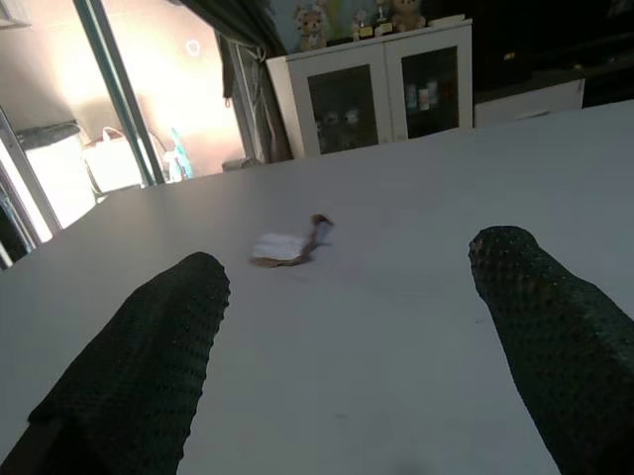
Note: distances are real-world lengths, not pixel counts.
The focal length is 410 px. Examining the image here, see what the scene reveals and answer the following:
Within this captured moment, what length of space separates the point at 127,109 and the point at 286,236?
1278mm

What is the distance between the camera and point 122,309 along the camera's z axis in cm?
7.4

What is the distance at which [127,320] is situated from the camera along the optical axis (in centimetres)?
6.9

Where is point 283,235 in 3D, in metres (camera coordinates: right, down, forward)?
(-0.035, -0.005, 0.423)

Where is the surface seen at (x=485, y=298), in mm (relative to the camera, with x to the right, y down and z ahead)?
(41, 14, 97)

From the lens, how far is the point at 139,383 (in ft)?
0.197

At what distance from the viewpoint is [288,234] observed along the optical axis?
0.426 m

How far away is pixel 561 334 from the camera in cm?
6.9

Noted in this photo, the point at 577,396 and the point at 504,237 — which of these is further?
the point at 504,237

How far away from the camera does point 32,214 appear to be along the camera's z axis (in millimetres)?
1215

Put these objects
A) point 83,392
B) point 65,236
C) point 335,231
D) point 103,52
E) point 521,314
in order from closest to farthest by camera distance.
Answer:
point 83,392
point 521,314
point 335,231
point 65,236
point 103,52

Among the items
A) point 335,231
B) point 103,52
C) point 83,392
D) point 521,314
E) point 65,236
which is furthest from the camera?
point 103,52

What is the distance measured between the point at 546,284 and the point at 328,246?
0.312 metres

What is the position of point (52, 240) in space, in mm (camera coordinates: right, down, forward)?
(-368, 1, 555)

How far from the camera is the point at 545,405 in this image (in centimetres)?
7.3

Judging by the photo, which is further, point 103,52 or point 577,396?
point 103,52

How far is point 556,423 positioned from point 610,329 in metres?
0.020

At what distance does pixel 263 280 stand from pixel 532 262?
0.290 metres

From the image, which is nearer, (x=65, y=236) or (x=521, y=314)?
(x=521, y=314)

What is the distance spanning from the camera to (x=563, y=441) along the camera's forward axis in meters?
0.068

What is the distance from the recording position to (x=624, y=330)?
6.2cm

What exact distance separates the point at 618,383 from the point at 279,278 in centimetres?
30.6
